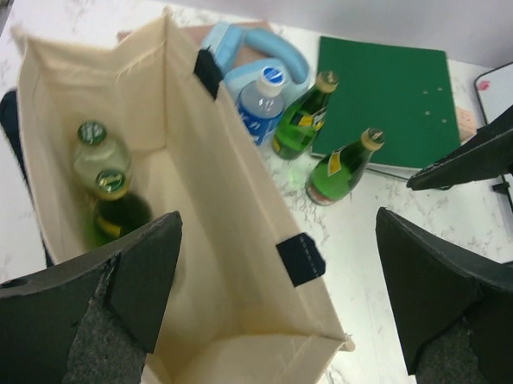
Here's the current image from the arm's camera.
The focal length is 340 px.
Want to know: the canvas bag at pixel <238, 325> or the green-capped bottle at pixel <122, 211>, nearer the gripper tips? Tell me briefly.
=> Nearer: the green-capped bottle
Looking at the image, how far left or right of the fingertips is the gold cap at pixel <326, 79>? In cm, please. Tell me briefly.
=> 6.2 centimeters right, approximately.
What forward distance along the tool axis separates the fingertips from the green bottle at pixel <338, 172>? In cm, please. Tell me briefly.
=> 23.5 centimeters more.
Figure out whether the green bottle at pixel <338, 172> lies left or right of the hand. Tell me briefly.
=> Should be right.
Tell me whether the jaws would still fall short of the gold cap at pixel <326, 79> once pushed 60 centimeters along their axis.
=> no
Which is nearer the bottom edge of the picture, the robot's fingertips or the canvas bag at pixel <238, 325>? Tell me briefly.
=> The canvas bag at pixel <238, 325> is nearer the bottom of the picture than the robot's fingertips.
